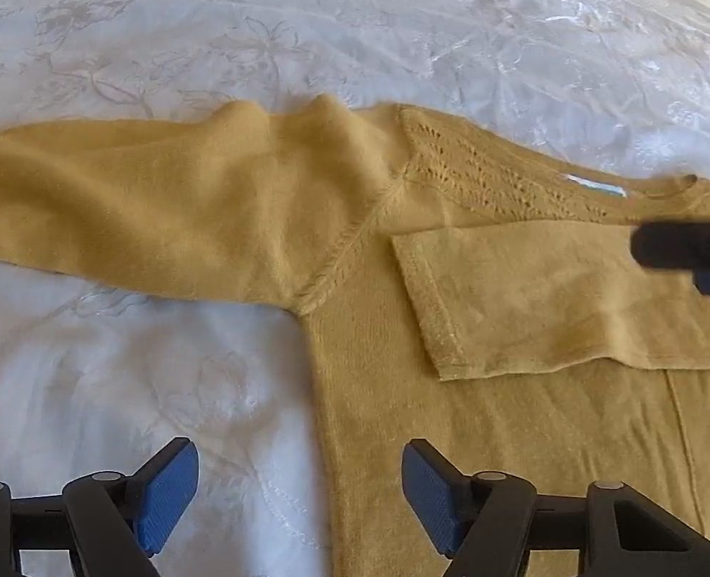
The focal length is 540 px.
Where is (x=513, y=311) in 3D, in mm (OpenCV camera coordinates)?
(86, 12, 282)

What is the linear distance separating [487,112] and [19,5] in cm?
44.3

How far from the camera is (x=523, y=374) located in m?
0.263

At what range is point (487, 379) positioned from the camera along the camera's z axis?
10.18 inches

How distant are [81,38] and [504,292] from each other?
372 mm

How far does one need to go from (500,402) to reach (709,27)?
2.853ft

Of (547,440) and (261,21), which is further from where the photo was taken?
(261,21)

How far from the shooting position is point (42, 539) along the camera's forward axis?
78 mm

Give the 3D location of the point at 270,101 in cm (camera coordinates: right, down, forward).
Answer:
(-5.4, -12.6, 34.1)

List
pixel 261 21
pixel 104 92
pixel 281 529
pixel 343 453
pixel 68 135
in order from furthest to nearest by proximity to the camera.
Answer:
1. pixel 261 21
2. pixel 104 92
3. pixel 68 135
4. pixel 343 453
5. pixel 281 529

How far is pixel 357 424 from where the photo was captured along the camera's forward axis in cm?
23.4

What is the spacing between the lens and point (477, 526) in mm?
83

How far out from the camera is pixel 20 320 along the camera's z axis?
0.755 feet

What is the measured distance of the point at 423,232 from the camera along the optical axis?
300mm

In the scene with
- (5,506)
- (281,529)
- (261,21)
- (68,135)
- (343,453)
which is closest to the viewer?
(5,506)

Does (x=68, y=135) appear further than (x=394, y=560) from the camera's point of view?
Yes

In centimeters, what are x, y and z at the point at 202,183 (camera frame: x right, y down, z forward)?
(-8.4, -5.9, 28.6)

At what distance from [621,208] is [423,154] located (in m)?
0.154

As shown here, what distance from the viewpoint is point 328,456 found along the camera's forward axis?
0.224 metres

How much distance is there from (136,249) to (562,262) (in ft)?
0.799

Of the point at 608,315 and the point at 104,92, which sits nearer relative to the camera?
the point at 608,315

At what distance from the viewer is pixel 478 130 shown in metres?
0.369

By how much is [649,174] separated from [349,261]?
0.280m
